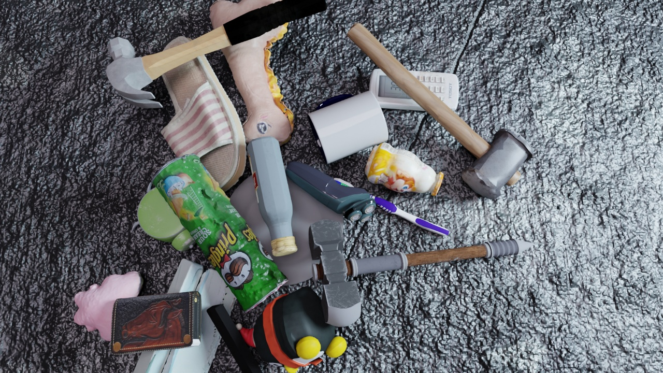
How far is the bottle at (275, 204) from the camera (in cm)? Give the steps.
Opposite edges: (260, 137), (285, 255)
True size across the line of sight ≈ 16.9 cm
Size in pixels = √((285 − 260)² + (255 − 137)²) = 121 px
Focal length ≈ 480 px
Depth = focal length × true size / size in pixels = 480 × 16.9 / 121 = 67.0 cm
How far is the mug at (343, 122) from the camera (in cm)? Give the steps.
Opposite edges: (316, 139), (383, 113)
True size across the line of sight ≈ 10.7 cm
Size in pixels = √((383 − 316)² + (139 − 113)²) = 72 px
Depth = focal length × true size / size in pixels = 480 × 10.7 / 72 = 71.3 cm
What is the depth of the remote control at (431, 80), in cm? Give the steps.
Opposite edges: (369, 88), (458, 92)
True size across the line of sight ≈ 14.0 cm
Size in pixels = √((458 − 369)² + (92 − 88)²) = 89 px
Depth = focal length × true size / size in pixels = 480 × 14.0 / 89 = 75.5 cm
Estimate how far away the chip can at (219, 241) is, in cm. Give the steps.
Opposite edges: (169, 161), (266, 297)
True size across the line of sight ≈ 22.6 cm
Size in pixels = √((266 − 169)² + (297 − 161)²) = 167 px
Depth = focal length × true size / size in pixels = 480 × 22.6 / 167 = 65.0 cm
